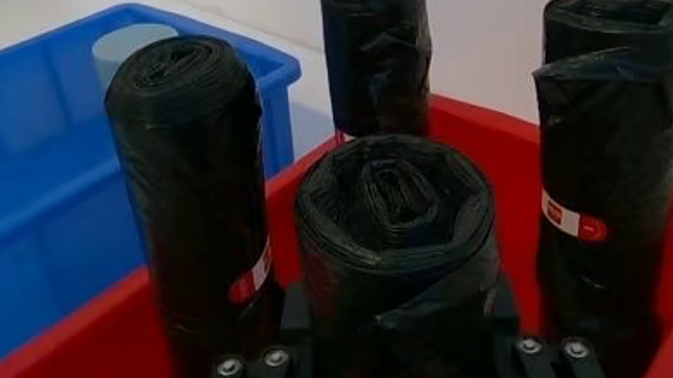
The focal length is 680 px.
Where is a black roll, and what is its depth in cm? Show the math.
Location: (394, 209)
Opposite edges: (308, 297), (495, 281)
Apparent size = √((495 − 308)² + (297 − 281)²) = 188 px
True size ≈ 3.7 cm
Depth = focal length × true size ÷ apparent size = 680 × 3.7 ÷ 188 = 13.4 cm
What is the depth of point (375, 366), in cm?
13.1
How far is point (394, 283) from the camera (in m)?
0.122
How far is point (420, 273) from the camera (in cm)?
12.1
